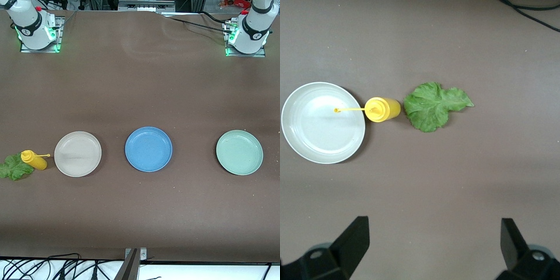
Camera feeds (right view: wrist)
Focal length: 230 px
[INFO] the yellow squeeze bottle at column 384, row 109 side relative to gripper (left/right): left
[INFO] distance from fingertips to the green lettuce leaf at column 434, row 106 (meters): 0.419
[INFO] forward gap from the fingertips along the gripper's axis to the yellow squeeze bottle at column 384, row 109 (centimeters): 27.0
